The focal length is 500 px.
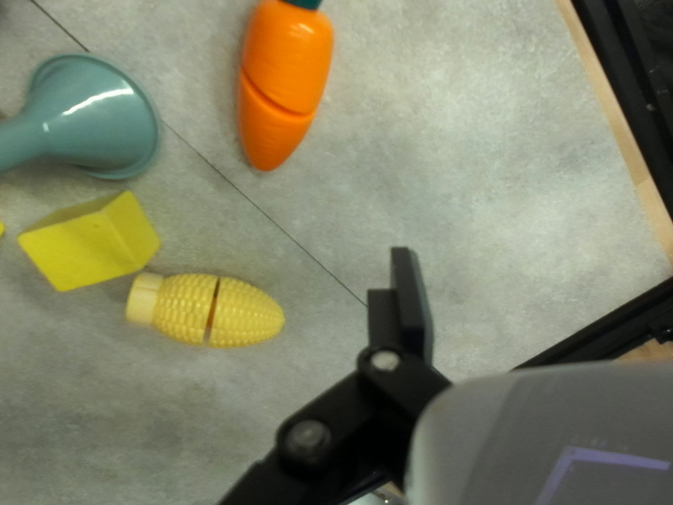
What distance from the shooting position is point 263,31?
0.616 feet

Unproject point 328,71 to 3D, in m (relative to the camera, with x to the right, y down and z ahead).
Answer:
(-0.003, -0.080, 0.223)

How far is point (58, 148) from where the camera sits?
20.3cm

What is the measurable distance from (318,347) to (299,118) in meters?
0.16

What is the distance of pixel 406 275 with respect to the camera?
5.04 inches

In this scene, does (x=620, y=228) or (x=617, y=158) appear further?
(x=620, y=228)

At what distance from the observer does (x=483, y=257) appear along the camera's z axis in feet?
0.94

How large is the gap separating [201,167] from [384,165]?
3.46 inches

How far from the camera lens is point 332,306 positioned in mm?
299

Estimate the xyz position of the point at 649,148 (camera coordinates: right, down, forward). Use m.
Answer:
(0.166, -0.055, 0.256)

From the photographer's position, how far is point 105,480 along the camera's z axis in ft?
1.23

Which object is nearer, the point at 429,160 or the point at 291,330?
the point at 429,160

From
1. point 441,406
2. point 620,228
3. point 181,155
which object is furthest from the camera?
point 620,228

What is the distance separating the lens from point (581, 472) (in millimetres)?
64

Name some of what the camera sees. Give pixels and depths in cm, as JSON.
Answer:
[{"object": "teal funnel", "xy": [96, 122], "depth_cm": 20.7}, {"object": "toy carrot", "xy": [284, 75], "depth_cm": 19.2}]

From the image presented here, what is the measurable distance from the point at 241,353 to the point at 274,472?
22.8 centimetres

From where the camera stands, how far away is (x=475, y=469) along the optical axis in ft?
0.22

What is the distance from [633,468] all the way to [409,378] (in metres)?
0.04
